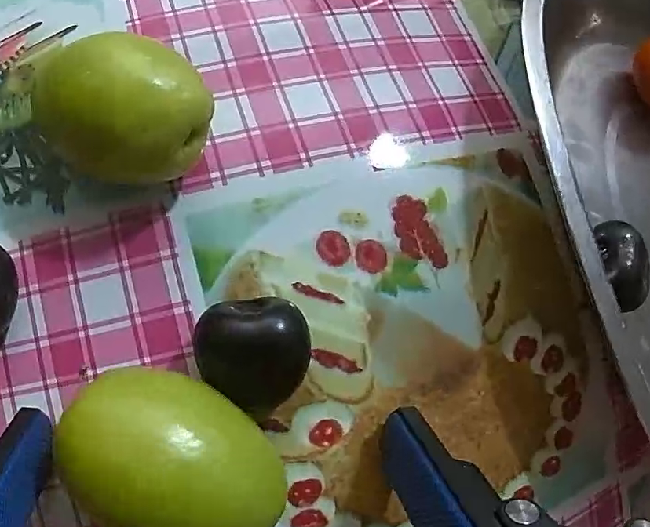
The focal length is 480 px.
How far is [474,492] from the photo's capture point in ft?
0.267

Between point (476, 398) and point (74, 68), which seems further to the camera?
point (476, 398)

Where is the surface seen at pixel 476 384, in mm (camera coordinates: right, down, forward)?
(45, 34, 132)

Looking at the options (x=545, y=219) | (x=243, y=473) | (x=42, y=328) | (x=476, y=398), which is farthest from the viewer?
(x=545, y=219)

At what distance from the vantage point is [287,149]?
0.452 ft

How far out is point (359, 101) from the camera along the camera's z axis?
0.484 ft

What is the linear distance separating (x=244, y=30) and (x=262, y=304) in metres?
0.095

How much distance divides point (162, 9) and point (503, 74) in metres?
0.125

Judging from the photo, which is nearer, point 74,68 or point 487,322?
point 74,68

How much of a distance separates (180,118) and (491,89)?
11.5cm

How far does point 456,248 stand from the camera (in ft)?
0.463

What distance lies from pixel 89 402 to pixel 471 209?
0.119 metres

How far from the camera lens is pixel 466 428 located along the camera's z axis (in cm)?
12.9

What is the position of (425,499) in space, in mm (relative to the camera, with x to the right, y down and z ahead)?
(23, 47, 89)

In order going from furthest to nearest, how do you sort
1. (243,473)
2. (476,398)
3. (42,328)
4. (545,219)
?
(545,219), (476,398), (42,328), (243,473)

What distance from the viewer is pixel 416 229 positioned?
5.50 inches

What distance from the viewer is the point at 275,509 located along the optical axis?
0.090m

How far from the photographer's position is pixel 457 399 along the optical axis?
0.427 feet

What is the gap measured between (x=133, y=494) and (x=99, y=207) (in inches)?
3.16

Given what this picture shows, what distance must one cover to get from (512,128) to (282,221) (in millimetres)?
92

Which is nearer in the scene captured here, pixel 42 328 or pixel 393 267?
pixel 42 328

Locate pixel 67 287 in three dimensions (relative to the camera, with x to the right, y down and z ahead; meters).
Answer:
(-0.068, 0.006, 0.115)

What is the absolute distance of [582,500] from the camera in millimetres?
131
